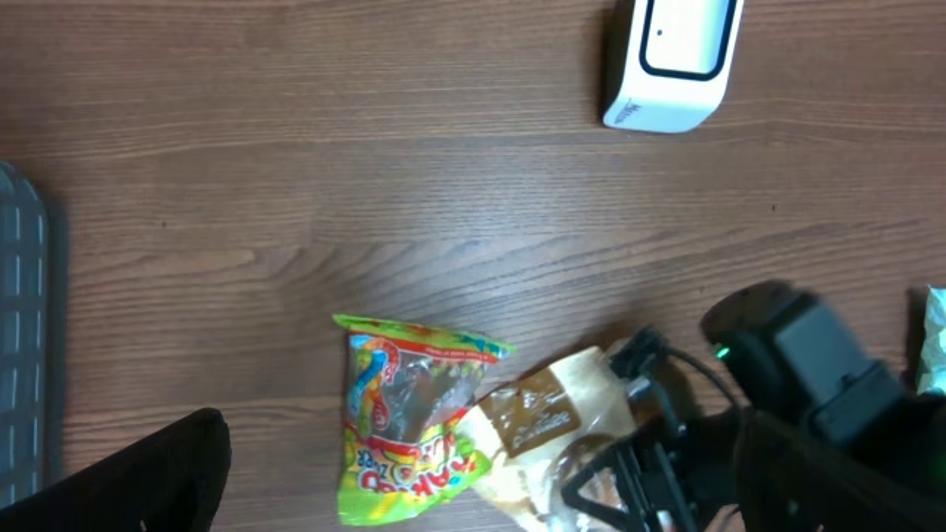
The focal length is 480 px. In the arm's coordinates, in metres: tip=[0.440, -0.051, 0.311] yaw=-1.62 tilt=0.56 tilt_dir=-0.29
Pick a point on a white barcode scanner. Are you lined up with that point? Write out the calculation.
White barcode scanner: pixel (671, 36)
Going straight down, the gripper lands at: (420, 339)
Offset right in the image ≈ 0.191 m
Offset up in the image ≈ 0.240 m
Image right, in the arm's axes = (cos(yaw), sin(yaw)) = (cos(-1.62), sin(-1.62)) = (-0.049, -0.999)
Image up, in the arm's axes = (-sin(yaw), cos(yaw)) = (0.999, -0.049)
Move = offset right × image right + offset up × image up = 0.191 × (-0.049, -0.999) + 0.240 × (0.999, -0.049) = (0.230, -0.203) m
Target = tip + move = (0.440, -0.051) + (0.230, -0.203) = (0.670, -0.254) m
Length of the move = √(0.230² + (-0.203)²) = 0.307 m
Lined up (within 0.02 m)? 0.307 ≥ 0.02, so no
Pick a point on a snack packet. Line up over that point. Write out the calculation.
Snack packet: pixel (419, 364)
Going straight down, the gripper lands at: (420, 339)
Offset right in the image ≈ 0.000 m
Offset up in the image ≈ -0.018 m
Image right, in the arm's axes = (cos(yaw), sin(yaw)) = (cos(-1.62), sin(-1.62)) = (-0.049, -0.999)
Image up, in the arm's axes = (-sin(yaw), cos(yaw)) = (0.999, -0.049)
Move = offset right × image right + offset up × image up = 0.000 × (-0.049, -0.999) + (-0.018) × (0.999, -0.049) = (-0.018, 0.001) m
Target = tip + move = (0.440, -0.051) + (-0.018, 0.001) = (0.422, -0.050) m
Length of the move = √((-0.018)² + 0.001²) = 0.018 m
Lined up before moving (within 0.02 m)? 0.018 < 0.02, so yes
